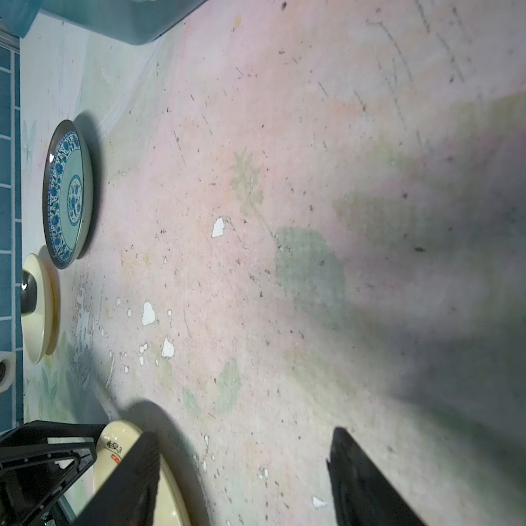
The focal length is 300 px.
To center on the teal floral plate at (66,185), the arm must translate left.
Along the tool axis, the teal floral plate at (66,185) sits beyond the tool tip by 0.304 m.
